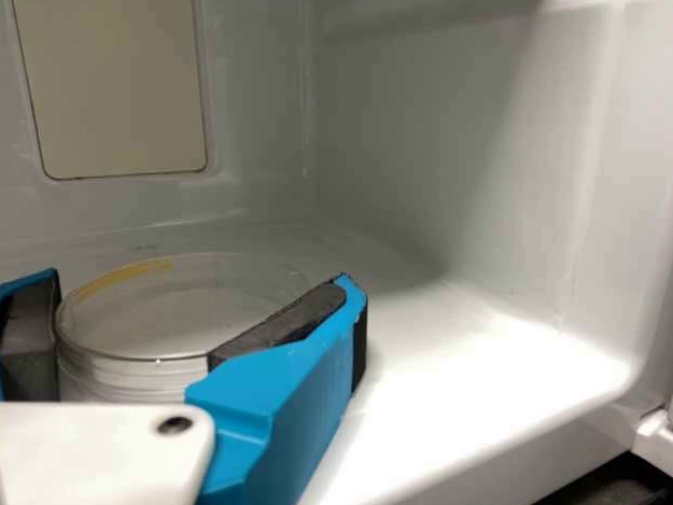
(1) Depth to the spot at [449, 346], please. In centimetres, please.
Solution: 19.0 centimetres.
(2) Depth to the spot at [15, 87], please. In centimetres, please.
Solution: 26.9 centimetres.
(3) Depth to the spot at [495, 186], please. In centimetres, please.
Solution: 20.6 centimetres.
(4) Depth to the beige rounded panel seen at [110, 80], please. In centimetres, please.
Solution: 29.1 centimetres.
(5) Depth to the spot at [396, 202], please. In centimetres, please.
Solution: 27.9 centimetres.
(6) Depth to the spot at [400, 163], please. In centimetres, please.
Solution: 27.0 centimetres.
